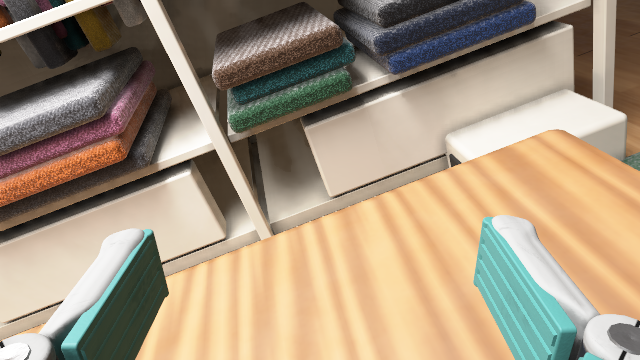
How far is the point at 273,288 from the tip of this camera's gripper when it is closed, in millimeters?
150

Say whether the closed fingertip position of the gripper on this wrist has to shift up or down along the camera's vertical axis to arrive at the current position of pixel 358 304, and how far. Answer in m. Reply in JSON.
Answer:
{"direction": "down", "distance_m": 0.046}

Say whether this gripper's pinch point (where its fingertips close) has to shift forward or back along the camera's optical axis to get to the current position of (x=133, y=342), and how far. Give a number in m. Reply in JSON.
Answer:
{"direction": "back", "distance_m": 0.020}

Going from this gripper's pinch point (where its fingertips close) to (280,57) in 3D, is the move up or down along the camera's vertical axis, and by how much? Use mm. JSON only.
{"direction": "up", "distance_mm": 332}

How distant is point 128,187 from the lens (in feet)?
4.26

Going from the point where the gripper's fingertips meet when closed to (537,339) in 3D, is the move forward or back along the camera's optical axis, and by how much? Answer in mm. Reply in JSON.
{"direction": "back", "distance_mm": 37}

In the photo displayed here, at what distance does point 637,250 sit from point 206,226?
1247 millimetres

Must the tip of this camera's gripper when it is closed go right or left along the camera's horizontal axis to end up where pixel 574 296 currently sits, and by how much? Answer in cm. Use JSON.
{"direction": "right", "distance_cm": 5.7}

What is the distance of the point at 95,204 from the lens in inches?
50.02

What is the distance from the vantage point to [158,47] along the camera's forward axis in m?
1.82

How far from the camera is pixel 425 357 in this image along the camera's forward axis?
0.20 meters

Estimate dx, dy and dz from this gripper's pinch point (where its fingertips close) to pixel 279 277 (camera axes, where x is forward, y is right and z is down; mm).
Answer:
(147, -26, 40)

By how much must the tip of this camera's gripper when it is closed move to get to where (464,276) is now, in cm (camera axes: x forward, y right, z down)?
(10.1, 7.8, 2.9)

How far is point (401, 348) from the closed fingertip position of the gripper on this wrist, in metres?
0.10

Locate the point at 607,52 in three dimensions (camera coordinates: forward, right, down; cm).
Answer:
(128.2, 84.3, -37.4)

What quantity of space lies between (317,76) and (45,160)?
72.0 cm

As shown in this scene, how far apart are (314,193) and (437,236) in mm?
1200

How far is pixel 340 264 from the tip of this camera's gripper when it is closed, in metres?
0.14

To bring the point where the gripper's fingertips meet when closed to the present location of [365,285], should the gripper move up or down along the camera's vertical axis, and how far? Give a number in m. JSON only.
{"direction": "down", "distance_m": 0.038}

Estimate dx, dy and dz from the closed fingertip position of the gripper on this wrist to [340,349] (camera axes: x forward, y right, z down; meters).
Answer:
(0.087, 0.011, 0.063)
